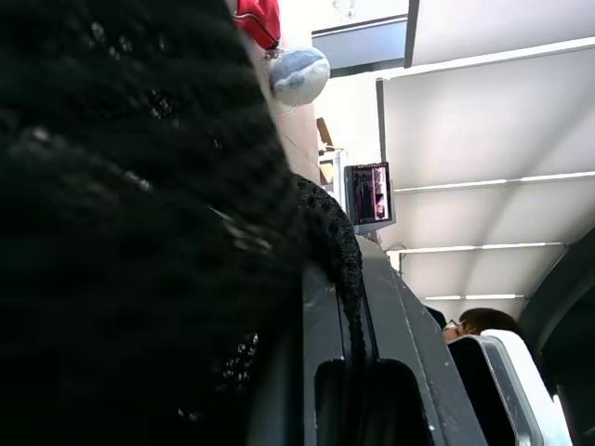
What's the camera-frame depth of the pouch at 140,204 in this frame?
59 millimetres
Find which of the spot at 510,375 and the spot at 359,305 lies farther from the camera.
the spot at 510,375
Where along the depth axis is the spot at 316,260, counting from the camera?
77 millimetres
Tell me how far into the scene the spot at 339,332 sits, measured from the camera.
64 millimetres
